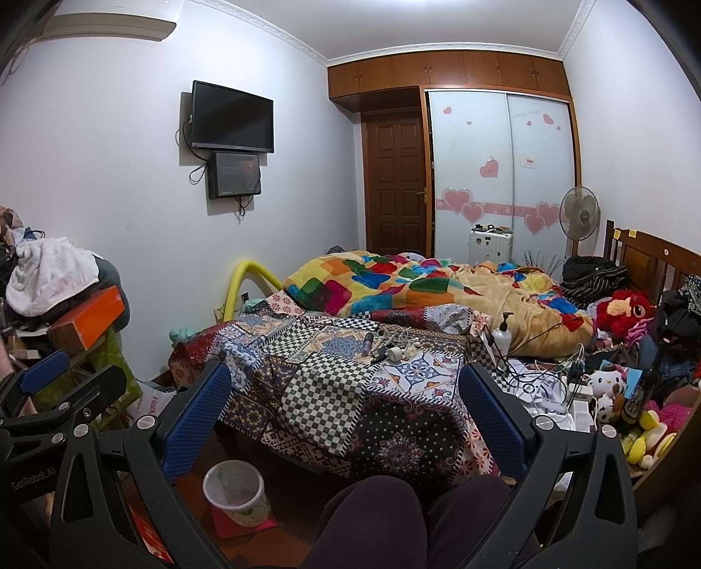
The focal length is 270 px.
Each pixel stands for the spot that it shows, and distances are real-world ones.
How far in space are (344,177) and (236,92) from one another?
180.0cm

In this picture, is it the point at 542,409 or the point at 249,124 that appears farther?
the point at 249,124

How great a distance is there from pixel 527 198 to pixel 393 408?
2.389 meters

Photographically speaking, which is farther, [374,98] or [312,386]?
[374,98]

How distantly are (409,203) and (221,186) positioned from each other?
7.528 feet

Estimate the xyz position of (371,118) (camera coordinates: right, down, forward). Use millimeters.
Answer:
(377, -2152, 2892)

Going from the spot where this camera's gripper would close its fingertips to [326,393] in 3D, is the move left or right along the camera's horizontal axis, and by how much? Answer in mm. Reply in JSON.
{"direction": "left", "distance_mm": 40}

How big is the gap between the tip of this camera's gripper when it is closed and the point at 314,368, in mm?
583

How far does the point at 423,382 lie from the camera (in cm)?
59.7

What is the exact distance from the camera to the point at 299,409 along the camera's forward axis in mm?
615

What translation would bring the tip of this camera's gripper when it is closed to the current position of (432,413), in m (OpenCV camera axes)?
(0.195, 0.230, 0.387)

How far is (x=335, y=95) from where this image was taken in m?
2.375

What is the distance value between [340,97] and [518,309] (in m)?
2.735

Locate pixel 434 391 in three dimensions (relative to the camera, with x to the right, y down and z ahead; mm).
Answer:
(212, 233, 561)

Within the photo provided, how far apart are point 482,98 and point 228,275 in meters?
2.673

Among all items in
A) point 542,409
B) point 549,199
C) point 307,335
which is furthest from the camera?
point 549,199

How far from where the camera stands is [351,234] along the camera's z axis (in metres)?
3.289

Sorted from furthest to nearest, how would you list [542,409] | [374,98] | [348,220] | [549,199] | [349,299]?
[348,220] > [374,98] > [549,199] > [349,299] > [542,409]

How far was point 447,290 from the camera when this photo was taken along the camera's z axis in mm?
979

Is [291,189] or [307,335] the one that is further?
[291,189]

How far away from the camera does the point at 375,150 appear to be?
9.911 feet

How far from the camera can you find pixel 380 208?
10.670 ft

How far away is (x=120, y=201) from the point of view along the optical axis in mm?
917

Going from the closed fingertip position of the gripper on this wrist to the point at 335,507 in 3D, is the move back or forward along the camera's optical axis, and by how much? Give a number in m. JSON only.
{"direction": "forward", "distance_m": 0.195}

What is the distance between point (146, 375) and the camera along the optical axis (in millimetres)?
1131

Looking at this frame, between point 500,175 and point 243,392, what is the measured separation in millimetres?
2552

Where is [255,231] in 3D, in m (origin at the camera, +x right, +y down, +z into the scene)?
(-0.614, -0.415, 1.824)
